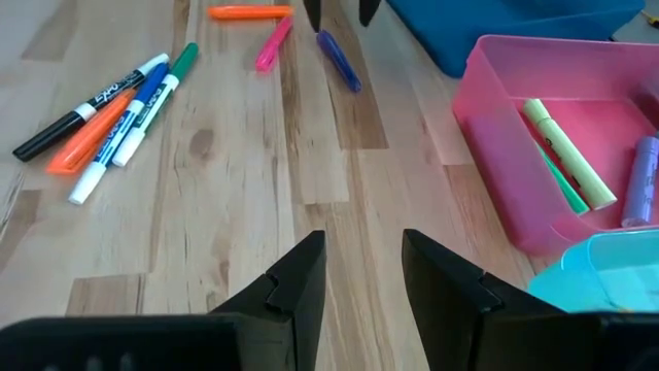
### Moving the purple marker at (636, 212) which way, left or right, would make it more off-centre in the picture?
right

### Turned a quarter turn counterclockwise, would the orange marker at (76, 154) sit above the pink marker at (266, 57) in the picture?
no

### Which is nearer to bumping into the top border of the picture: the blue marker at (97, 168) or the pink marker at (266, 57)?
the pink marker

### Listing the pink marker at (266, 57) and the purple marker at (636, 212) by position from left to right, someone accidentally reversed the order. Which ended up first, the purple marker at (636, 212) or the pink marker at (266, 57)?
the purple marker

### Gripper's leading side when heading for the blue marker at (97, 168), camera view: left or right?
left

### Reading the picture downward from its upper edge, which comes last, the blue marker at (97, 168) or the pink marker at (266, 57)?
the blue marker

